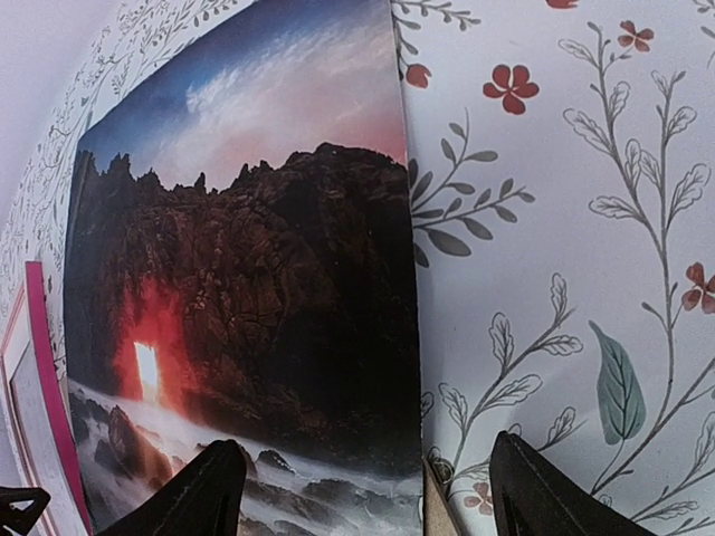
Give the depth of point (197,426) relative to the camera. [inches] Approx. 6.1 in.
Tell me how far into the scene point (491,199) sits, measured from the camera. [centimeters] Approx. 10.2 cm.
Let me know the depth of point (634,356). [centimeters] Approx. 8.0 cm.
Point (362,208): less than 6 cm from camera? No.
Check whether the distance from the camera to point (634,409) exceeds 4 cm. Yes.
